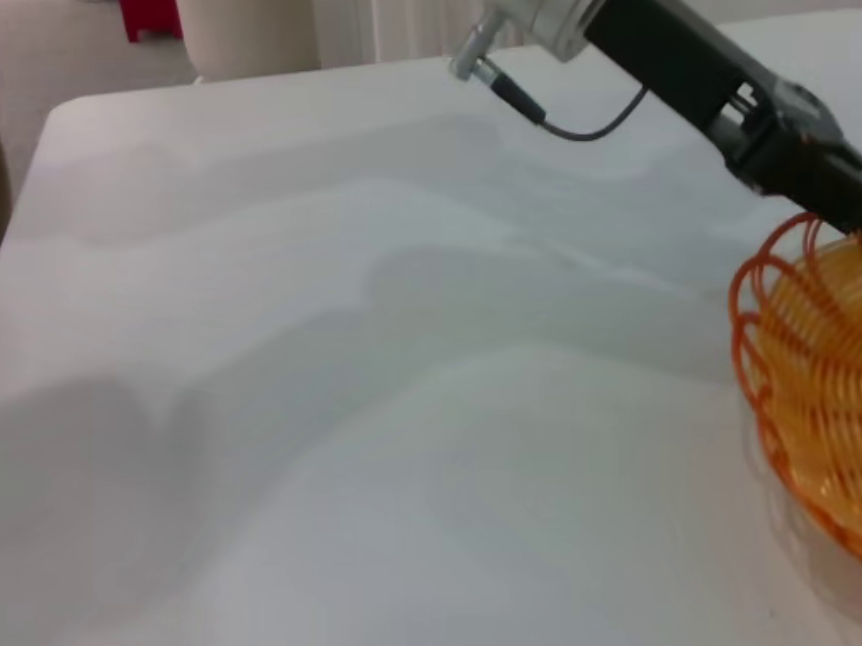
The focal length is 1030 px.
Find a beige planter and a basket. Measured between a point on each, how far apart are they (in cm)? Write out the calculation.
Beige planter: pixel (243, 0), depth ≈ 202.2 cm
Basket: pixel (859, 357), depth ≈ 37.9 cm
Offset in the image plane ≈ 89.5 cm
Depth offset = 202.2 − 37.9 = 164.3 cm
Distance = √(offset in the image plane² + depth offset²) = √(89.5² + 164.3²) = 187.1 cm
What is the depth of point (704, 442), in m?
0.37
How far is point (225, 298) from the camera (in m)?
0.47
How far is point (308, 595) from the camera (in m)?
0.32
